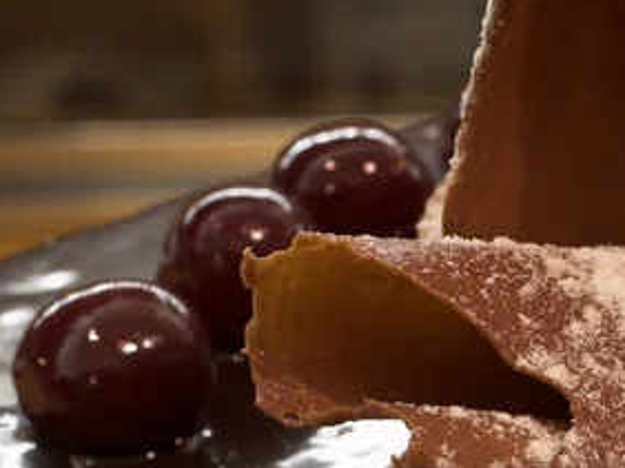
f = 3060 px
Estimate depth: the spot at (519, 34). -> about 29.4 cm
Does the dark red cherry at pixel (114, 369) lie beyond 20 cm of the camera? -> yes
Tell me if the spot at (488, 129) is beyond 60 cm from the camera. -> no
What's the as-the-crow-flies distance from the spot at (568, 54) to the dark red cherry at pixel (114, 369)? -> about 5.8 cm
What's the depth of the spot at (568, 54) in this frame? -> about 30.0 cm
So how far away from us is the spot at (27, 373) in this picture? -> about 31.9 cm
